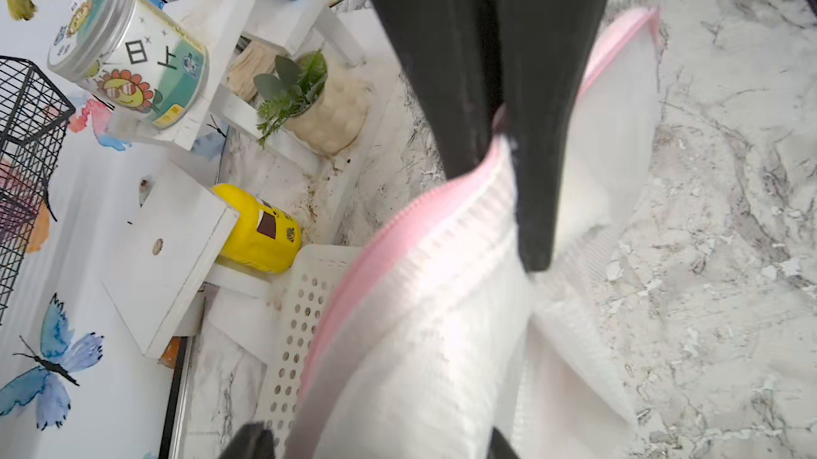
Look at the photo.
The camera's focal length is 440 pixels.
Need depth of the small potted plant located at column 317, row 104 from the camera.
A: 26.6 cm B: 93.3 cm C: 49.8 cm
C
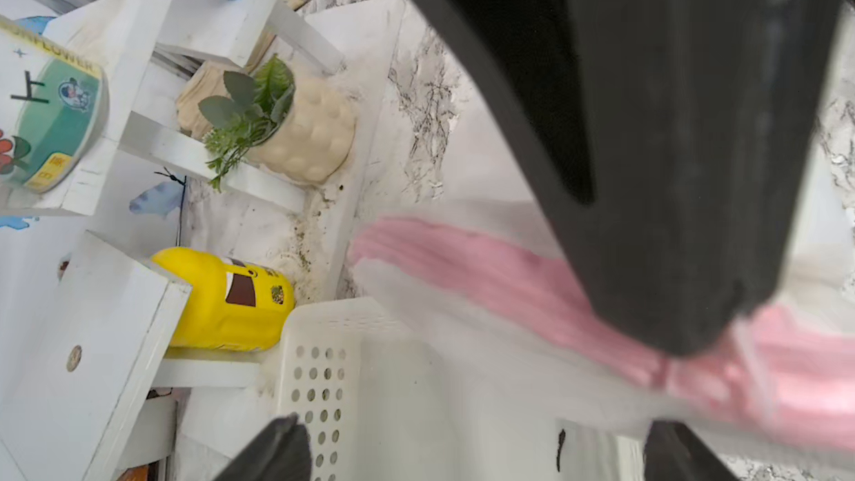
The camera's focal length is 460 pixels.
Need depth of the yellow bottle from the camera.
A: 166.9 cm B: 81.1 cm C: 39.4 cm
C
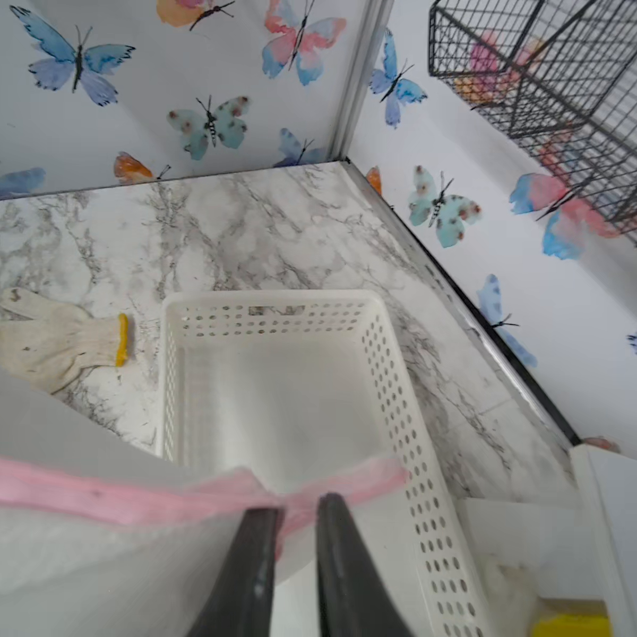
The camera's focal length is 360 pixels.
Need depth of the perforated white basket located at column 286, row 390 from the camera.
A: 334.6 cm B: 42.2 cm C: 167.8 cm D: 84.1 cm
B
